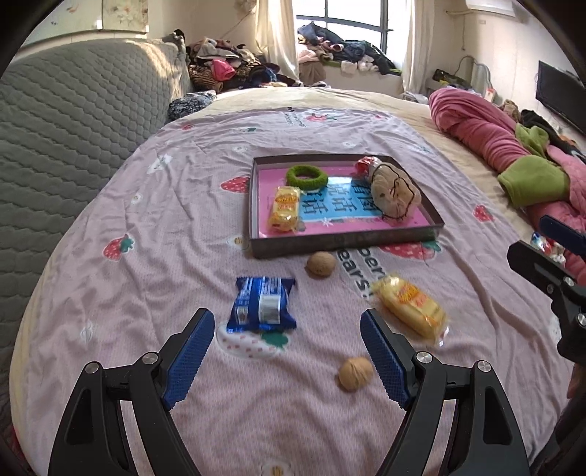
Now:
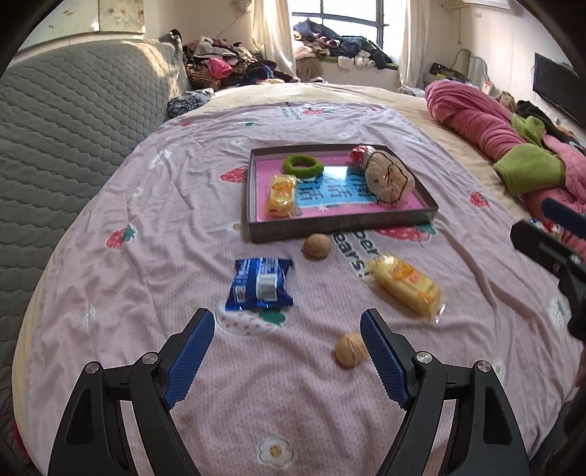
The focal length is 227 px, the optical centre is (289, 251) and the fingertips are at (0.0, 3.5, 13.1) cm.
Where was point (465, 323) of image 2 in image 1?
[467, 345]
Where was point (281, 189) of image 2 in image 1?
[284, 202]
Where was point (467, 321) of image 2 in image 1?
[470, 343]
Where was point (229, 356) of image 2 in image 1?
[231, 379]
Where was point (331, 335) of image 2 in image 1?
[334, 359]
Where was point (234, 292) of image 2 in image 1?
[236, 313]
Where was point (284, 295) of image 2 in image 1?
[287, 318]
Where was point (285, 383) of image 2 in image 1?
[287, 406]
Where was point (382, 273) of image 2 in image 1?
[388, 295]
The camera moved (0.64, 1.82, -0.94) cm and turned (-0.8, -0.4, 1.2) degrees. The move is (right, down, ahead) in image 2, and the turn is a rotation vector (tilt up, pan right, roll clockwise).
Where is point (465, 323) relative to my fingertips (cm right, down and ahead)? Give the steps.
Same point in image 1: (467, 345)
Lens distortion: too large to triangulate
Depth by eye ≈ 19.5 cm
Right of the camera ≈ 20.5 cm
Down from the camera ≈ 8.5 cm
From the fingertips = (right, down, depth) − fingertips = (20.5, 8.5, 19.5) − (0.0, 3.5, 13.1) = (20.5, 5.0, 6.4) cm
Between the fingers? no
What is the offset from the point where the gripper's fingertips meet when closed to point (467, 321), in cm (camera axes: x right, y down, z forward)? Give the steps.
Same point in image 1: (470, 343)
Lens distortion: too large to triangulate
Depth by eye ≈ 19.6 cm
Right of the camera ≈ 21.0 cm
Down from the camera ≈ 8.3 cm
From the fingertips = (right, down, depth) − fingertips = (21.0, 8.3, 19.6) − (0.0, 3.5, 13.1) = (21.0, 4.8, 6.5) cm
Between the fingers? no
